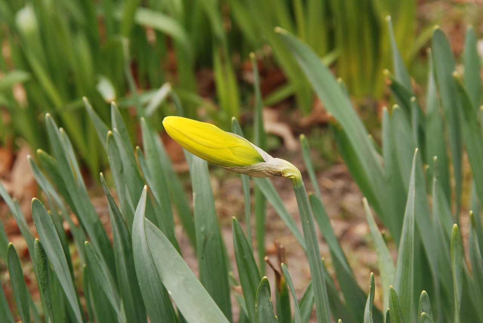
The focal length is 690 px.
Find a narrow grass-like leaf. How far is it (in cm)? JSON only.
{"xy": [448, 103], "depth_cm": 42.9}
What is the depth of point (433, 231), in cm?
38.2
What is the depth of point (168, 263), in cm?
33.2
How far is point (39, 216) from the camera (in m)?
0.324
